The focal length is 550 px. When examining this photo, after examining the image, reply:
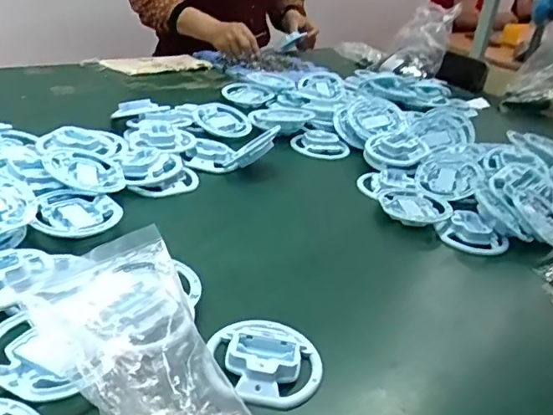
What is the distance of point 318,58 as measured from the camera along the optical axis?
167.9 centimetres

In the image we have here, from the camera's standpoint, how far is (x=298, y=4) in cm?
176.9

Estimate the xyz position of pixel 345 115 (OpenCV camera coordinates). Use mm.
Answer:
(130, -175, 1031)

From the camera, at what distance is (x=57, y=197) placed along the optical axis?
0.682 meters

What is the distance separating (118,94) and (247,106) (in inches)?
10.61

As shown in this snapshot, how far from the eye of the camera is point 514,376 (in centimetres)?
52.8

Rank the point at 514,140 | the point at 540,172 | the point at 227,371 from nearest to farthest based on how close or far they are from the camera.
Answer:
the point at 227,371
the point at 540,172
the point at 514,140

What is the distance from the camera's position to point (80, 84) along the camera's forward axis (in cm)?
112.0

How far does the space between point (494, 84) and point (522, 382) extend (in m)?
1.086

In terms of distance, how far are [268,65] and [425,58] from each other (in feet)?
1.397

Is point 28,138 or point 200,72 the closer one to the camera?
point 28,138

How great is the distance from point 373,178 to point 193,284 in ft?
1.401

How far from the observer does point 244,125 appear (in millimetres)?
1017

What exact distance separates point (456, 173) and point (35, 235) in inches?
25.01

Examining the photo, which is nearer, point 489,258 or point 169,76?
point 489,258

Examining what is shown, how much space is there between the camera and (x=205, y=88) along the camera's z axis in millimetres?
1280

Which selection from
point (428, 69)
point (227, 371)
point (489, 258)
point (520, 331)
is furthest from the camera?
point (428, 69)

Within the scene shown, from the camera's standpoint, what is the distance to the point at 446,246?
747mm

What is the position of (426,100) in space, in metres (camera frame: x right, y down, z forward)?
(0.343, -0.244, 1.248)

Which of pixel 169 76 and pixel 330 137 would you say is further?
pixel 169 76

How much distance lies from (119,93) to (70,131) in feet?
1.150

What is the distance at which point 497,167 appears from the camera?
2.920 ft

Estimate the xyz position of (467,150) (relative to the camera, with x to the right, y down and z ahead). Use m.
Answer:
(0.342, -0.103, 0.977)
